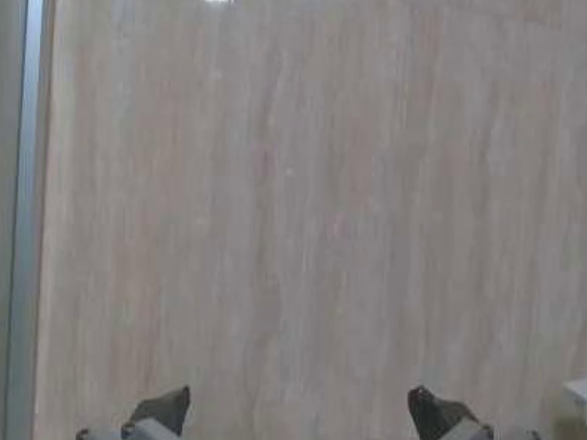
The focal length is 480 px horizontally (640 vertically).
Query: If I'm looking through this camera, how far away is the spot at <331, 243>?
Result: ~82.1cm
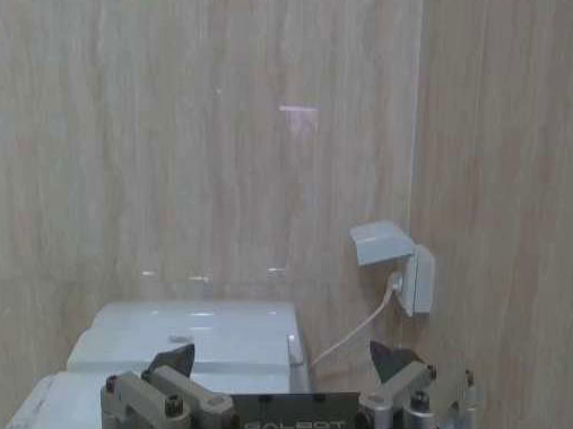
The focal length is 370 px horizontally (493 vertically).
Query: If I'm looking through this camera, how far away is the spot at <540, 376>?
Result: ~45.1cm
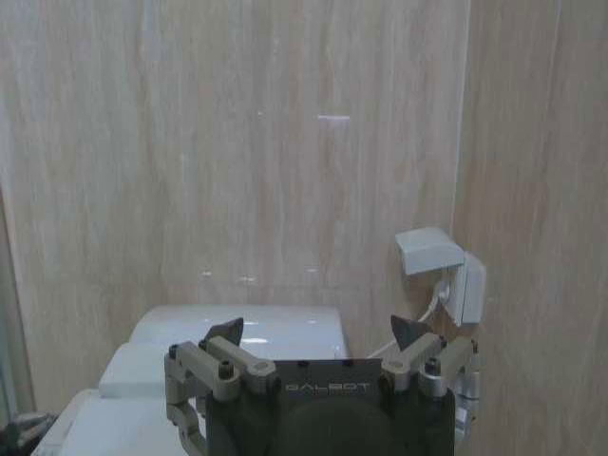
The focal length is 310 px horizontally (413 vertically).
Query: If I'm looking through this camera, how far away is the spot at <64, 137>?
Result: ~67.3cm
